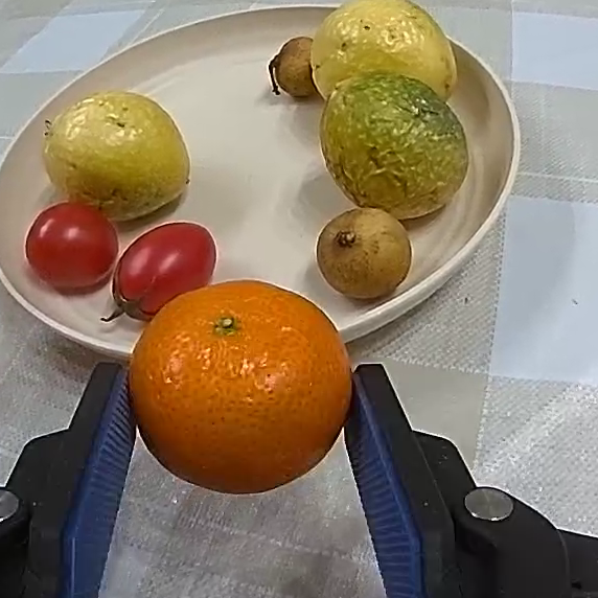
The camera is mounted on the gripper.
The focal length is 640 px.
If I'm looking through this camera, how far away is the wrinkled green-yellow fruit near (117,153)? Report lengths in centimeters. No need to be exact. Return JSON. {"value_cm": 22}
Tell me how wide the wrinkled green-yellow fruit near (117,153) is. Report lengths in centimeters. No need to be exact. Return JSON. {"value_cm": 5}
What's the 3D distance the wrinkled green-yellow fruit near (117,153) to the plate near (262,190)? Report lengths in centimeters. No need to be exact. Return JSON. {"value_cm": 6}
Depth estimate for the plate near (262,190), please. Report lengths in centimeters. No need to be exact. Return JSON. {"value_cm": 25}
